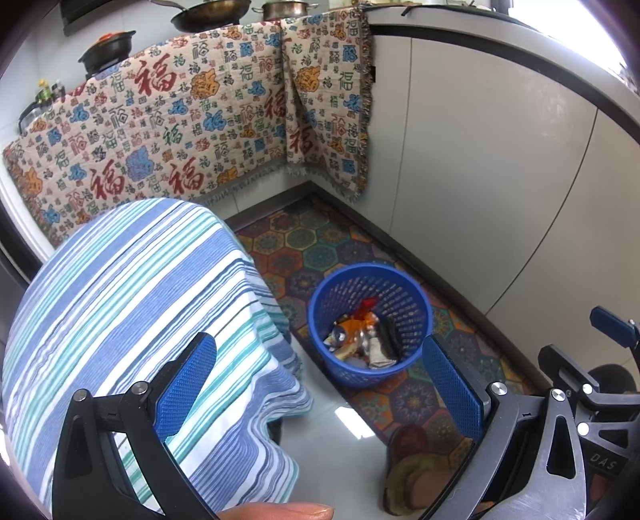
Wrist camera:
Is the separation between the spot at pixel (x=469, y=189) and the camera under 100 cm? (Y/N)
Y.
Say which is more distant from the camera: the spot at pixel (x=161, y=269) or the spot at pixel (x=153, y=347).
The spot at pixel (x=161, y=269).
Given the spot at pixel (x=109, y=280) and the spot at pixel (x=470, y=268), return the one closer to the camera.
The spot at pixel (x=109, y=280).
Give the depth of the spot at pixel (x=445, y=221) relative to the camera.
55.6 cm.
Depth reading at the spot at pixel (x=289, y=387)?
27.7 cm.
